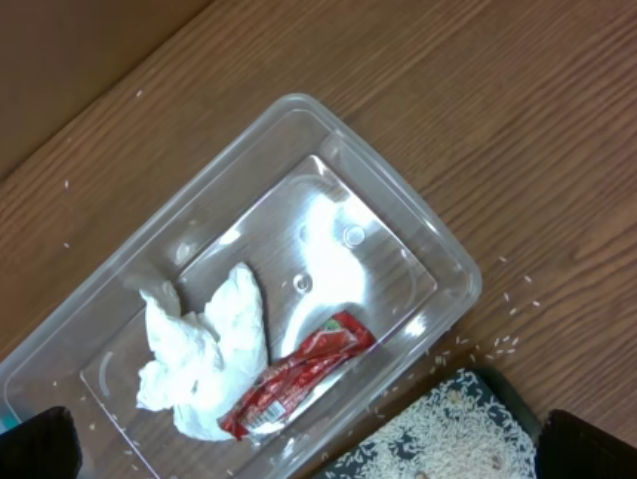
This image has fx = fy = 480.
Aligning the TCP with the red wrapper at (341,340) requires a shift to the right.
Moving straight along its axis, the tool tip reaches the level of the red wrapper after 0.25m.
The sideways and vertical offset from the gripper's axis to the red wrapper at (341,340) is 0.03m right and 0.15m down.
